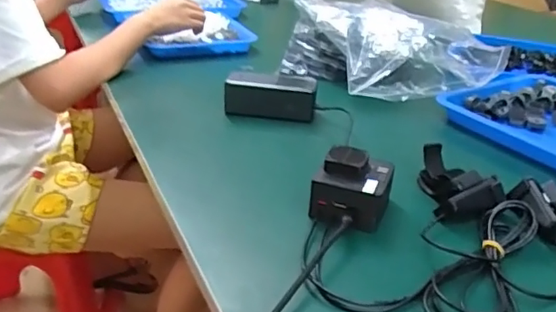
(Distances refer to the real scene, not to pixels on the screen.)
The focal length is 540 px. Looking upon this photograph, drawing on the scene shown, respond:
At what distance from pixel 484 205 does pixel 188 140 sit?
1.201 ft

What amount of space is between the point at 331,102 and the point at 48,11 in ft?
2.38

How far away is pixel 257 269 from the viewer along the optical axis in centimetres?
47.5

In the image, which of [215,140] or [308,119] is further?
[308,119]

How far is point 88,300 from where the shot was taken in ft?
3.75

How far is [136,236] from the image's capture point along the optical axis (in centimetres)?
141.9

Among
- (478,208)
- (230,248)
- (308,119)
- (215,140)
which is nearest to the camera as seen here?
(230,248)

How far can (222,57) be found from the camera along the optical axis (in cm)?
102.4

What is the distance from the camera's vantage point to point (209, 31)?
1.12m

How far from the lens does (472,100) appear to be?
0.81 meters

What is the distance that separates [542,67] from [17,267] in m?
1.26

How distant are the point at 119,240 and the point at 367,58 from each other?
0.86m

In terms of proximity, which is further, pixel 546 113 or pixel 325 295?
pixel 546 113

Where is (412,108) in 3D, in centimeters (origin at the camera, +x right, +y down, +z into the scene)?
(20.6, -7.3, 83.3)

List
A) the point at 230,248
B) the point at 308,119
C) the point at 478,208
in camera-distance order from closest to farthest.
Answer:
1. the point at 230,248
2. the point at 478,208
3. the point at 308,119

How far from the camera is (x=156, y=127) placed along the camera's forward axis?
71.8cm

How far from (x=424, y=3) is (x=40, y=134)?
2.790 ft

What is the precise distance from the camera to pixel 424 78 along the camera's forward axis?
0.83 meters

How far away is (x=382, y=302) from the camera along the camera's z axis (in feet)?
1.47

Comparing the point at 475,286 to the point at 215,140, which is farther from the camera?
the point at 215,140

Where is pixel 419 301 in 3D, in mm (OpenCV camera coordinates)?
(116, 119, 444)

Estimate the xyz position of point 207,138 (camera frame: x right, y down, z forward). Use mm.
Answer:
(-92, -23, 717)

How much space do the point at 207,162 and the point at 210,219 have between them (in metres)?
0.13
